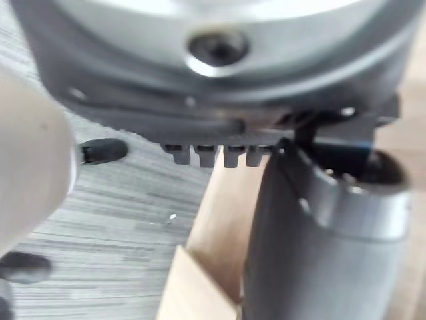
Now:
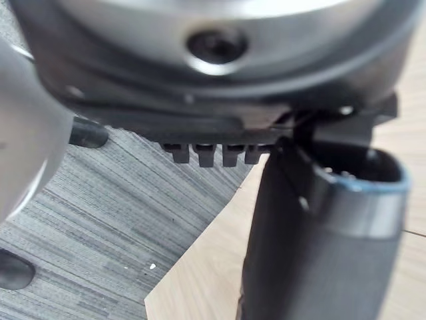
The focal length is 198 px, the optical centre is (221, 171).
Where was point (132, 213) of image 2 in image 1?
[141, 181]
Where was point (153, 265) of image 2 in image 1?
[172, 217]
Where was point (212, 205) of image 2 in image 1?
hidden
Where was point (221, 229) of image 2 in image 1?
[219, 173]
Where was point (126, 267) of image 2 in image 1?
[151, 224]
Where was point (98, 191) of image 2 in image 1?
[105, 171]
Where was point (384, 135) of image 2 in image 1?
hidden
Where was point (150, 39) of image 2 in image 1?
moved
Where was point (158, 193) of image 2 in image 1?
[156, 158]
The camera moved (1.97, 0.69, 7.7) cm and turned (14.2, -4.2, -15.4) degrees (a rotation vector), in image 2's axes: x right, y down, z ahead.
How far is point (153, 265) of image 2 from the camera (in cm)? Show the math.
Match in image 1: (172, 217)
Lens distortion: small
Without the rotation = (172, 217) rotated by (-14.2, 4.2, 15.4) degrees = (166, 257)
Disparity in x = 166 - 153 = 13 px
Pixels from centre = 166 - 221 = -55 px
Depth = (focal length * move right - pixels from centre * move ahead) / disparity = (198 * 1.97 - (-55) * 7.7) / 13 = (390.06 - (-423.5)) / 13 = 813.56 / 13 = 62.6 cm
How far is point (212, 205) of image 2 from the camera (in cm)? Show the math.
Match in image 1: hidden, so can't triangulate
Estimated depth: about 69.2 cm
